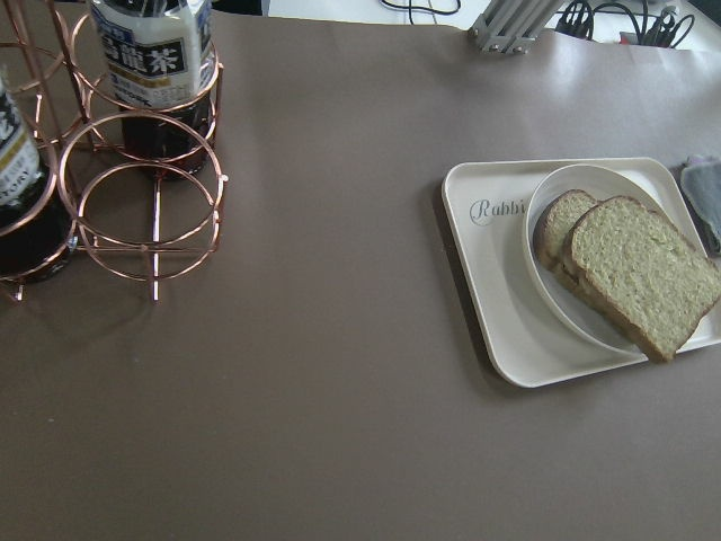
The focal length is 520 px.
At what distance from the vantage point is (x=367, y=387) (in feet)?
1.36

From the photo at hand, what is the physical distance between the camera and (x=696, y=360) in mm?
546

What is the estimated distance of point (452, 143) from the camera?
554mm

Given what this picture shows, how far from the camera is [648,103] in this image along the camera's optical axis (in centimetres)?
70.7

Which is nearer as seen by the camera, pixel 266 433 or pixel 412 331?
pixel 266 433

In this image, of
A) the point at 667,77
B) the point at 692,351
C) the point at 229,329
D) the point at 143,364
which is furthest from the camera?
the point at 667,77

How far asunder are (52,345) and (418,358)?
271 millimetres

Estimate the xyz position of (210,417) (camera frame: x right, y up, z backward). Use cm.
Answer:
(-10.6, -10.1, -36.8)

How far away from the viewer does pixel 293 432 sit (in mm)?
382

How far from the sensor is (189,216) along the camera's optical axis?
0.42 m

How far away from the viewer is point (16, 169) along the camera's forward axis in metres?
0.28

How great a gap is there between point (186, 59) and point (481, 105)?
36.5cm

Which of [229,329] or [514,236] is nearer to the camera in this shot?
[229,329]

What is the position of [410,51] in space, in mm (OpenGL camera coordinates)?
(56, 250, -589)

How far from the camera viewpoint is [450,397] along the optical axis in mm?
434

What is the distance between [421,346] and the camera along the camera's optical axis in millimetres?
445

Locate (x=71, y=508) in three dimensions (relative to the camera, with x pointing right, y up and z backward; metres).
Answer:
(-0.178, -0.145, -0.321)

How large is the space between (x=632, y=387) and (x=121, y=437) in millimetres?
449

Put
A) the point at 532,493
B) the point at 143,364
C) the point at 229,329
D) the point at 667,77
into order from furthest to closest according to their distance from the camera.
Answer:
the point at 667,77 → the point at 532,493 → the point at 229,329 → the point at 143,364

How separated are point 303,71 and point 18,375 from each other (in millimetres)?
366

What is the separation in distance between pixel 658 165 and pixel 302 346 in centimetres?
51.8

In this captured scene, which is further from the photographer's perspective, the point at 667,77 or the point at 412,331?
the point at 667,77

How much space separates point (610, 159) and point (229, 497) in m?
0.55
